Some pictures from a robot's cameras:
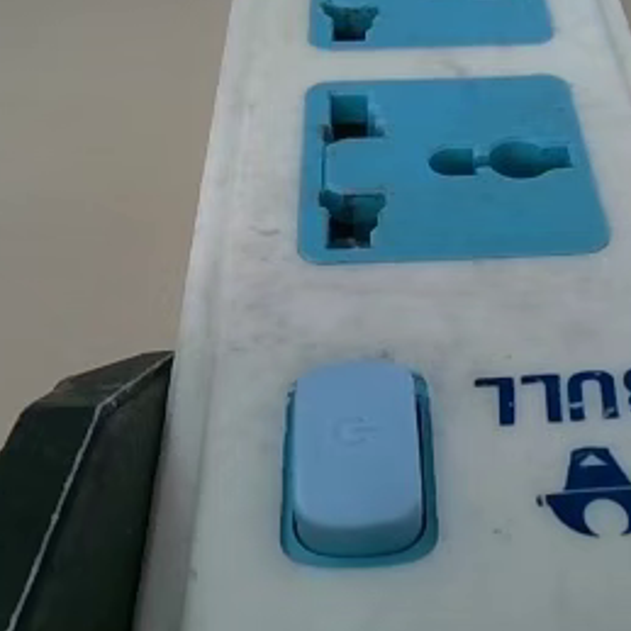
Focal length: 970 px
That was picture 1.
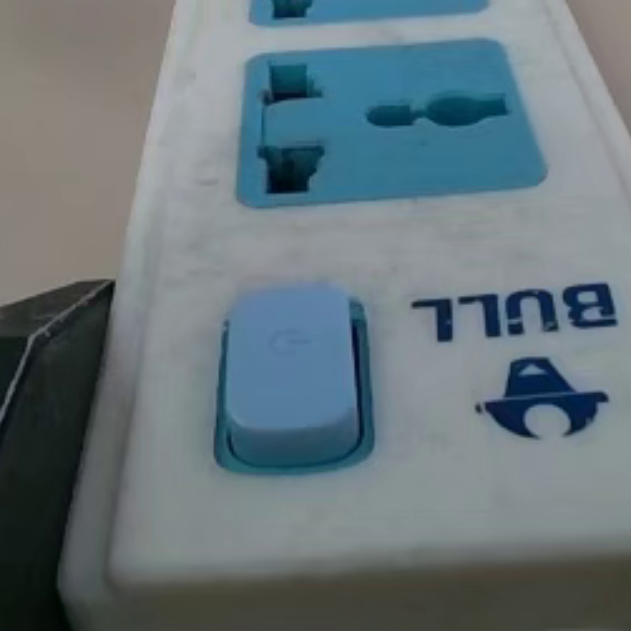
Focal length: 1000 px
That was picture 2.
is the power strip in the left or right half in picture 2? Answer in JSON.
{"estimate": "right"}
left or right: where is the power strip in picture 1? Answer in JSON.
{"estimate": "right"}
